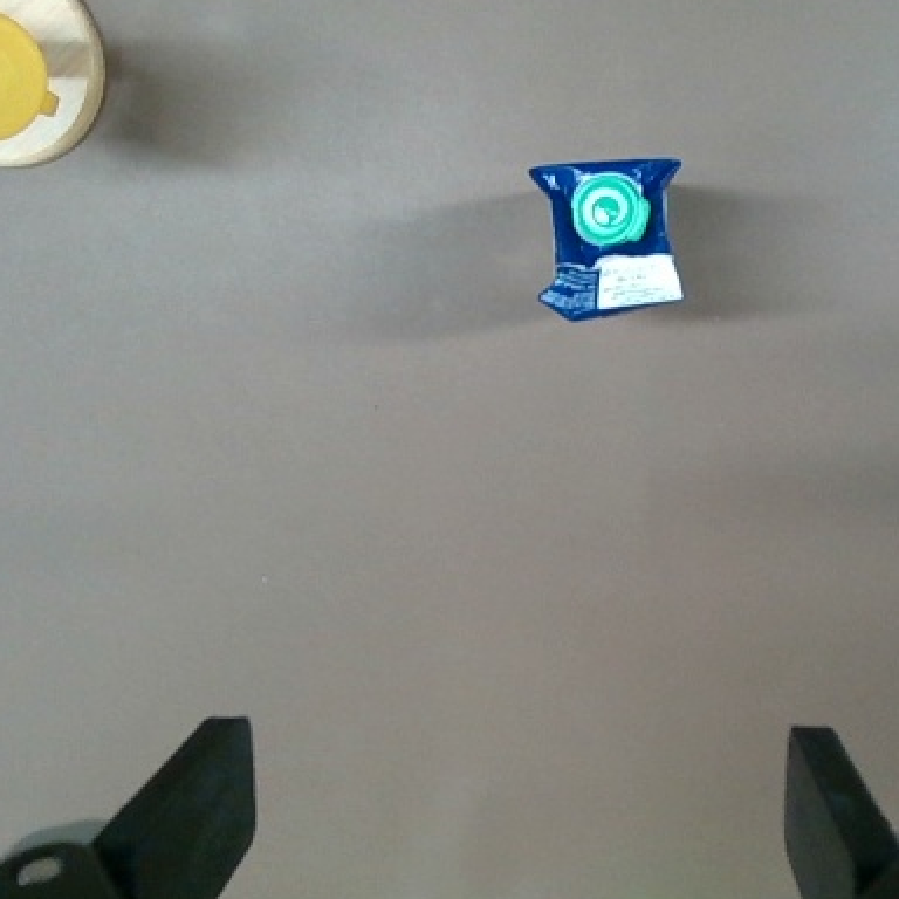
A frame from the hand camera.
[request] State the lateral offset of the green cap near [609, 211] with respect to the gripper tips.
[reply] 2.4 cm right
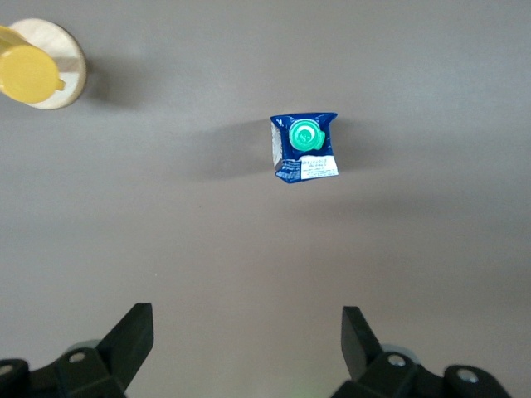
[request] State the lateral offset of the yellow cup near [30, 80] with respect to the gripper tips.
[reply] 26.8 cm left
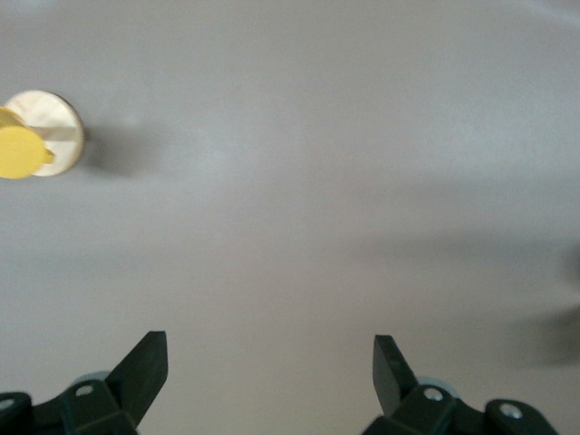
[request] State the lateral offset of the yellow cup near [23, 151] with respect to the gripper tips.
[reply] 31.1 cm left
